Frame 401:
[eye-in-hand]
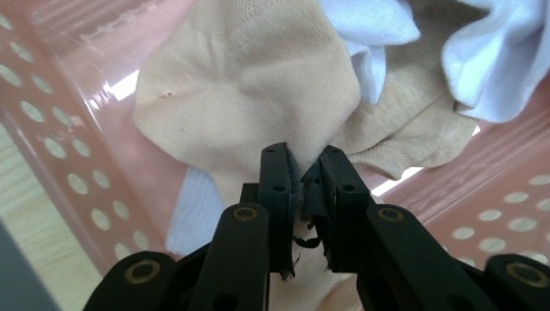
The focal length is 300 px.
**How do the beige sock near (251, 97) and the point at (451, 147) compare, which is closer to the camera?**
The beige sock near (251, 97).

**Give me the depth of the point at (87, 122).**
It's roughly 0.137 m from the lens.

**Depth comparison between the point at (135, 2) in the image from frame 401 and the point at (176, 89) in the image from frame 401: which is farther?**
I'd go with the point at (135, 2) in the image from frame 401.

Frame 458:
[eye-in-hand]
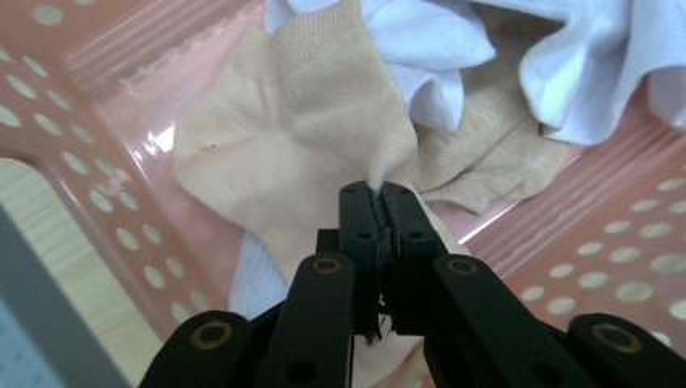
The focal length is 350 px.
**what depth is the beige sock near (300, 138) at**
Its depth is about 0.118 m.

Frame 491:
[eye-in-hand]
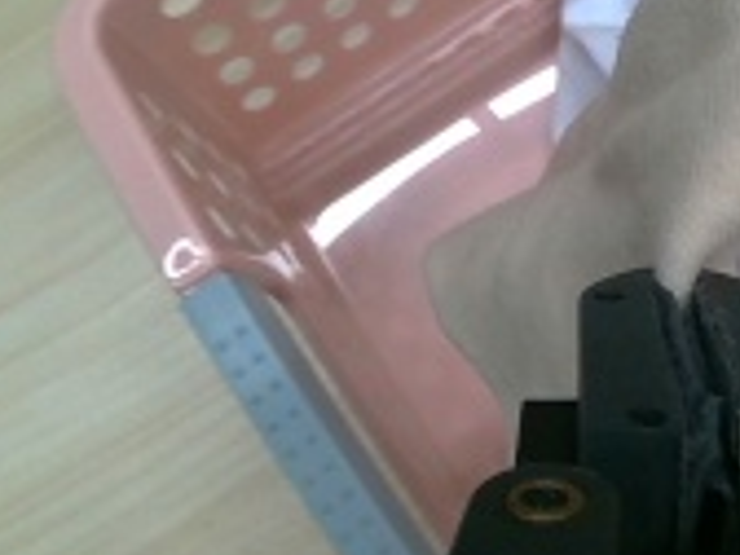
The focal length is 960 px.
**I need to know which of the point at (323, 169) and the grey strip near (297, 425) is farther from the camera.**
The point at (323, 169) lies farther out.

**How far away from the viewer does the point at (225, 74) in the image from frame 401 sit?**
0.104 m, roughly.

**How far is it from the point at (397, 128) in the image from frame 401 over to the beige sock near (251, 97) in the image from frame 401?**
It's about 0.069 m.

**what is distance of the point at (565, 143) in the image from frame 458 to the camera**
0.155 m or so.

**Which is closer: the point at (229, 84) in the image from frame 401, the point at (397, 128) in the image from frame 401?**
Closer: the point at (229, 84) in the image from frame 401

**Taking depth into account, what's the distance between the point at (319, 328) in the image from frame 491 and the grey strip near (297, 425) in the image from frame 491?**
About 0.048 m, straight-line.

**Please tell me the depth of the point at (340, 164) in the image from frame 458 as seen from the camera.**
Somewhere near 0.112 m.

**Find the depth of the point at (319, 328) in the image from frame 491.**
Close to 0.224 m.

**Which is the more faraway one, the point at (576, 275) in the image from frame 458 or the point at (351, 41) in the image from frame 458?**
The point at (576, 275) in the image from frame 458.

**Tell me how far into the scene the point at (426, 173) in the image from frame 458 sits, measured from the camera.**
About 0.136 m from the camera.

